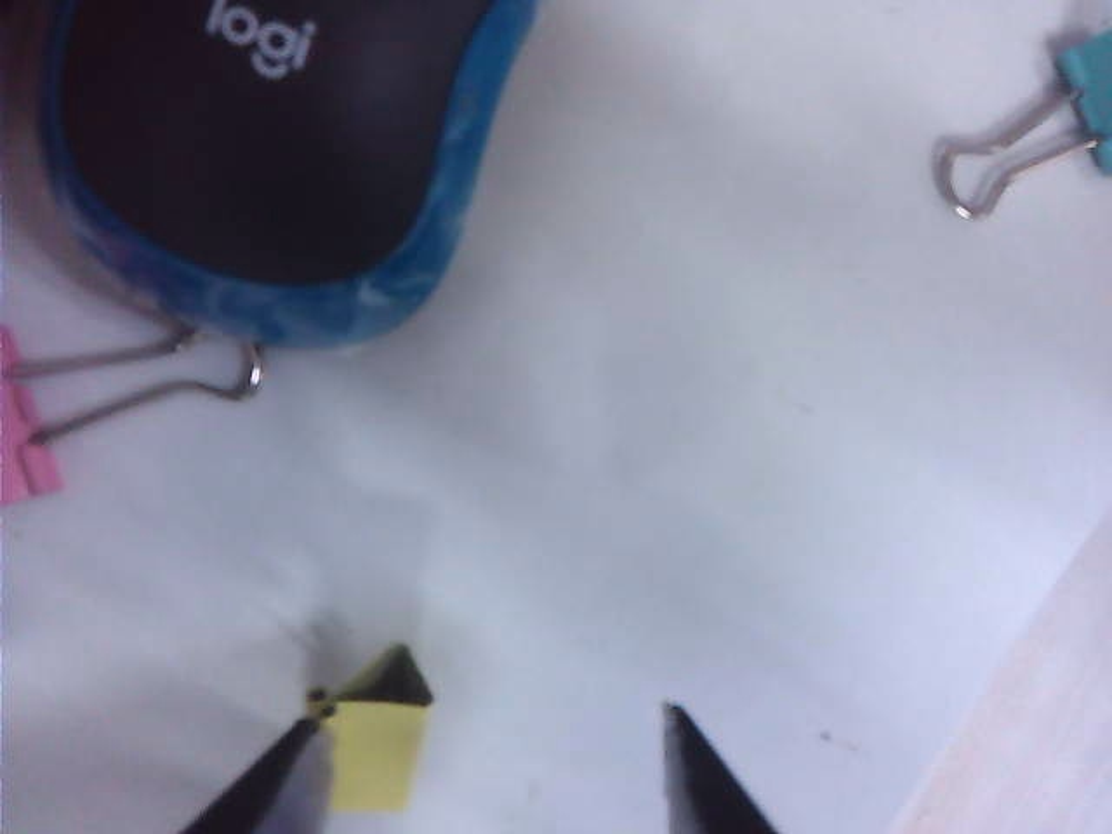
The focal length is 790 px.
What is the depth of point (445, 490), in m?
0.132
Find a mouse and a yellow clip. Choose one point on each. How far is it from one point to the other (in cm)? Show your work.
Mouse: pixel (261, 157), depth ≈ 9.2 cm
Yellow clip: pixel (376, 739), depth ≈ 10.9 cm
Offset in the image plane ≈ 7.5 cm
Depth offset = 10.9 - 9.2 = 1.7 cm
Straight-line distance = √(offset in the image plane² + depth offset²) = √(7.5² + 1.7²) = 7.7 cm
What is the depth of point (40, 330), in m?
0.117
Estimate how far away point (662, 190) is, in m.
0.138
